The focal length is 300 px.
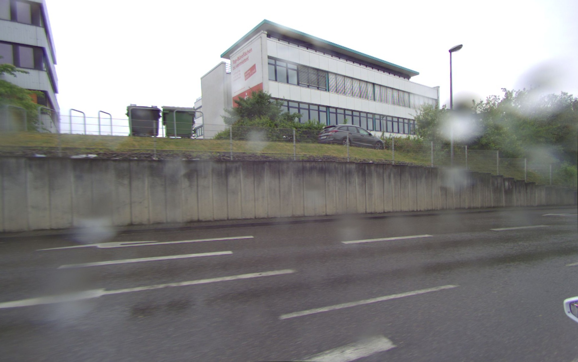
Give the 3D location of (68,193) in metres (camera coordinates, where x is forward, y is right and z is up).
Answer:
(8.53, -6.42, -0.29)

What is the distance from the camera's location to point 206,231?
10081mm

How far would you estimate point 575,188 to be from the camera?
1962 cm

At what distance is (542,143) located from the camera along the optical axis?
23.6 metres

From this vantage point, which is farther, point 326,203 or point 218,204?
point 326,203

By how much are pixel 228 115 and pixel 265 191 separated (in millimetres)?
12680

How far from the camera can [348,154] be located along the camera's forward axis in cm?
1411

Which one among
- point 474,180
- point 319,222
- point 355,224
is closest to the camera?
point 319,222

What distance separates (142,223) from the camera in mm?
9210

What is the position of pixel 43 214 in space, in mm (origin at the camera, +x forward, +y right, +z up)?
(8272, -6909, -840)

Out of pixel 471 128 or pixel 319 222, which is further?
pixel 471 128

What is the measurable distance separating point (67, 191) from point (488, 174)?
1901 centimetres

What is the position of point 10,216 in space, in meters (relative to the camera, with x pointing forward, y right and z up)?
(8.00, -7.58, -0.87)

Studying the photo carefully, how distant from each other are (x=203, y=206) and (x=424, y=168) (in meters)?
10.4

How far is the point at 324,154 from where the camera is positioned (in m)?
12.3

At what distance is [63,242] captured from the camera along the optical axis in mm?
8488

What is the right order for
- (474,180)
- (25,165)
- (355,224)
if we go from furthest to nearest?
(474,180) > (355,224) > (25,165)

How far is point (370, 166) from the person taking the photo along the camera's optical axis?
1301 cm

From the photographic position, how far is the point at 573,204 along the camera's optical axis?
18.7 metres

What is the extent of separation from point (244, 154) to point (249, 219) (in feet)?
7.65

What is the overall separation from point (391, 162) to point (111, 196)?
36.3 ft

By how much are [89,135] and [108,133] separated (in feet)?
2.18

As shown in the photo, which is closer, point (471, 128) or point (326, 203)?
point (326, 203)
